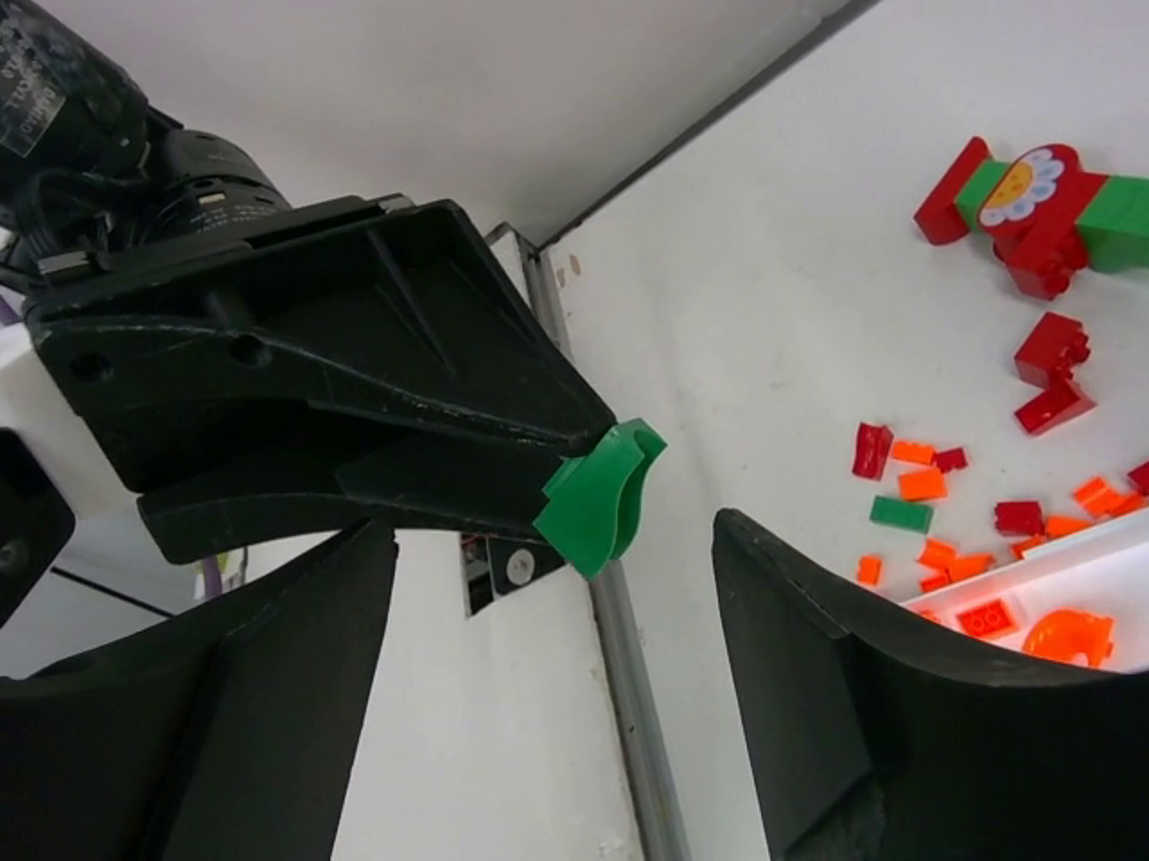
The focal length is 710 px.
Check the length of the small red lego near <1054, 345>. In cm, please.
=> 3.8 centimetres
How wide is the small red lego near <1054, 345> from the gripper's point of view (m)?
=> 0.027 metres
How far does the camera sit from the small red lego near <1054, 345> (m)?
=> 0.377 metres
